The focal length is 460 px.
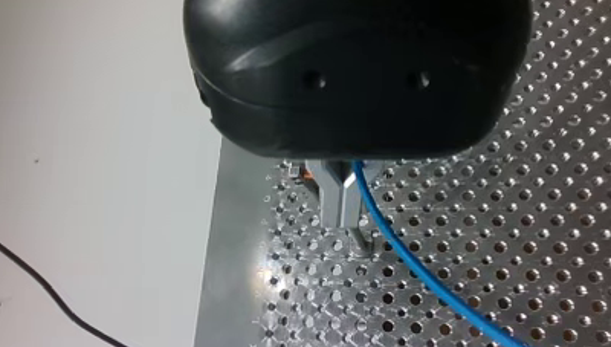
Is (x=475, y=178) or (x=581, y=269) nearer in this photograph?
(x=581, y=269)

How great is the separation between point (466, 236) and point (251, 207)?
7.01 inches

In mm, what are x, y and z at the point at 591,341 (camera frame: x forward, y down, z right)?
(312, 114, 194)

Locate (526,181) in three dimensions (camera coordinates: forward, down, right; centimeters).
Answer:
(35.9, 0.6, 17.0)

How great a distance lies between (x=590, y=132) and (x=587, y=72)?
0.05 m

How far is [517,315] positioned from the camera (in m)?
0.33

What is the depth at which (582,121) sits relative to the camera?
1.196ft

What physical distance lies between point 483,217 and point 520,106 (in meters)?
0.10

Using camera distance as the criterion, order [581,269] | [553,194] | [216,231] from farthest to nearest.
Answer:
[216,231] → [553,194] → [581,269]

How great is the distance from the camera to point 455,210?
0.37 metres

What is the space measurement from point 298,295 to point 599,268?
21.8cm

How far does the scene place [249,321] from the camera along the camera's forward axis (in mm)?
367

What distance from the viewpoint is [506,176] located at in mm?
364

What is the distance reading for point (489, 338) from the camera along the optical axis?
0.33m

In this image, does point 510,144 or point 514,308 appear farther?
point 510,144

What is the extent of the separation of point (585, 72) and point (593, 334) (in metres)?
0.20

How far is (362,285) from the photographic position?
359 millimetres

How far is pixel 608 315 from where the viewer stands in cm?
31.6

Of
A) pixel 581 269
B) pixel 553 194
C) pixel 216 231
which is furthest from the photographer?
pixel 216 231

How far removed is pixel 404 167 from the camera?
1.267 feet

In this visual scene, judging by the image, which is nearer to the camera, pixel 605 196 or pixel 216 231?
pixel 605 196

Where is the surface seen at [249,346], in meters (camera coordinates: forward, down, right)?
(0.361, 0.135, -0.044)

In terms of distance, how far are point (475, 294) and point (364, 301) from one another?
8.1 centimetres
